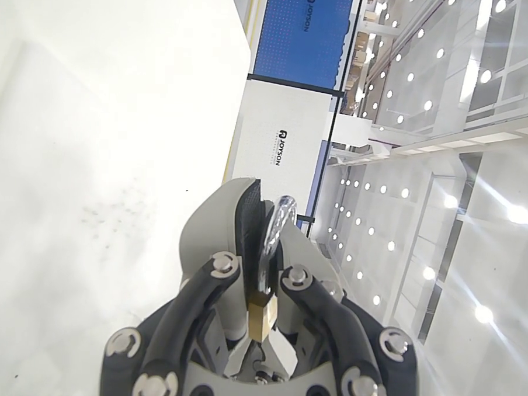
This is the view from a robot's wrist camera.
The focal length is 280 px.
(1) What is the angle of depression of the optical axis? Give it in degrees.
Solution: 4
